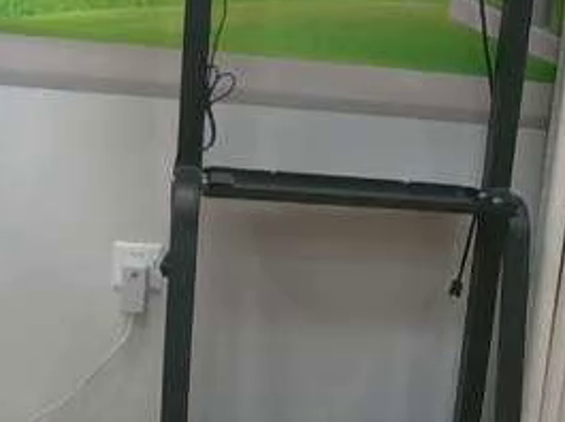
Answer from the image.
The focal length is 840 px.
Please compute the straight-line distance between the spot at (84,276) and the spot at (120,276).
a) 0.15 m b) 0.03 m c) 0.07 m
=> c) 0.07 m
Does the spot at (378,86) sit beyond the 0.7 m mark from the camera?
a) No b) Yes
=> b) Yes
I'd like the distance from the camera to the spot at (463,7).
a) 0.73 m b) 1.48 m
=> b) 1.48 m
